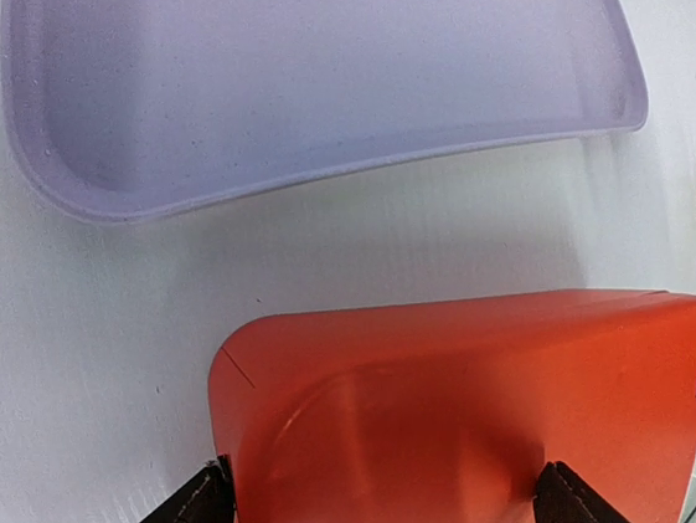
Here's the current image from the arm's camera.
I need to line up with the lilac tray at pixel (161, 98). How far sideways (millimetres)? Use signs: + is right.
-62
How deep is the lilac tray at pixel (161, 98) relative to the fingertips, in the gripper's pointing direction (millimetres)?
48
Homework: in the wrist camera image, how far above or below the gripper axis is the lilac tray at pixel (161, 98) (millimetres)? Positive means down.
-89
